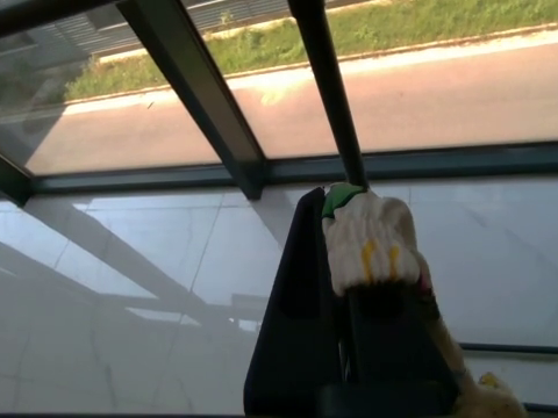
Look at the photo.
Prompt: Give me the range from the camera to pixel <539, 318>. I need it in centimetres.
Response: 87.6 cm

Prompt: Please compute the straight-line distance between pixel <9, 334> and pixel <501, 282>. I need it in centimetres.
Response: 152.2 cm

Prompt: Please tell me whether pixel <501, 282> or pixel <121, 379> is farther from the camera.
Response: Pixel <121, 379>

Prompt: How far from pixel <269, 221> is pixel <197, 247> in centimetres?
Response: 25.3 cm

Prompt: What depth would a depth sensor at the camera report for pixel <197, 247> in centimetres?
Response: 125.0 cm

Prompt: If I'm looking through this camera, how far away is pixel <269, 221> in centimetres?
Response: 121.9 cm

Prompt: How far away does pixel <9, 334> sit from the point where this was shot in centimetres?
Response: 129.7 cm

